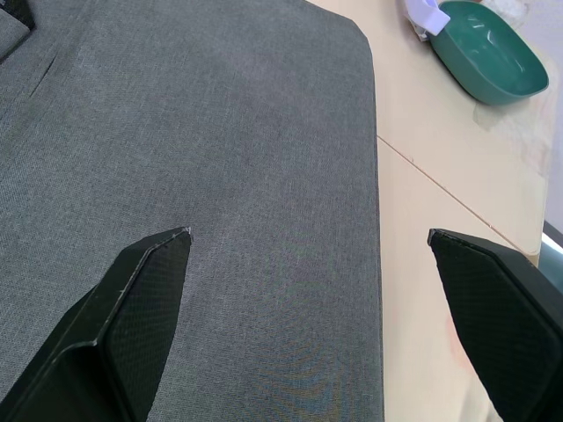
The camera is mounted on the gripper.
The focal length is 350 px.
**is pixel (462,265) behind the laptop bag at pixel (221,175) depth-wise
Write 1 for yes and 0 for no.**
0

**Measure the straight-line distance from pixel (47,315) to the laptop bag at pixel (221,175).**
0.108 meters.

**Can you estimate how far pixel (462,265) is from pixel (301,47)?**
0.237 meters.

**Pixel (81,234) or pixel (425,83), which one's closer?**
Pixel (81,234).

